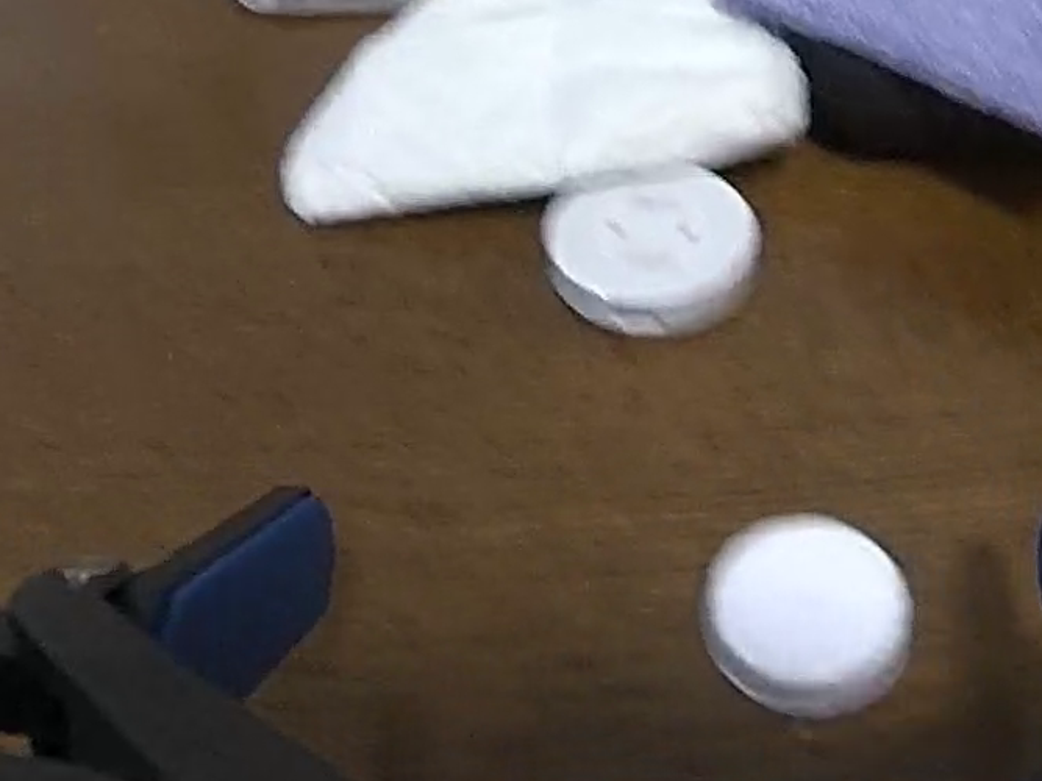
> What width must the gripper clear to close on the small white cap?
32 millimetres.
